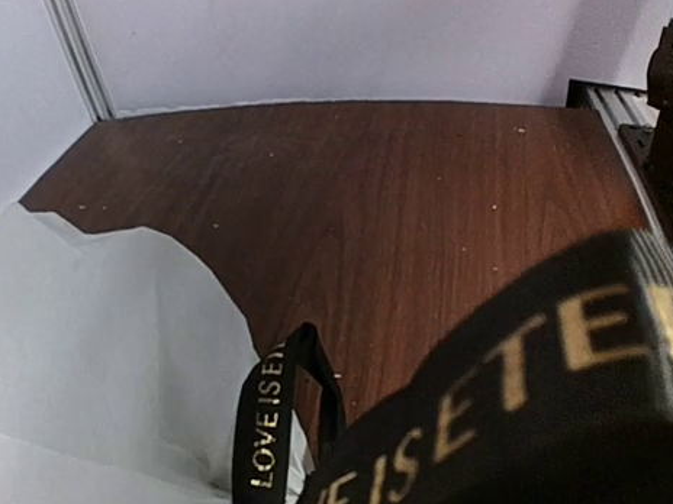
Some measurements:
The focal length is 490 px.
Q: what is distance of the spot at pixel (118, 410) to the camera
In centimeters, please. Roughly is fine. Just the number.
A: 19
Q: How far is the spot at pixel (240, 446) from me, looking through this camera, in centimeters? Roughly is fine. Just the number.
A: 19
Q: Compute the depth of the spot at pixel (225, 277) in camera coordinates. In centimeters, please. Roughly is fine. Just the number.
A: 38
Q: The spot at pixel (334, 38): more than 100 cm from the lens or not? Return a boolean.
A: false
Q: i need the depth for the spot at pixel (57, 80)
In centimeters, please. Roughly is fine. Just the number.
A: 63
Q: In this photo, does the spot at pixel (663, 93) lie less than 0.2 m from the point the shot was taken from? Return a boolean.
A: false
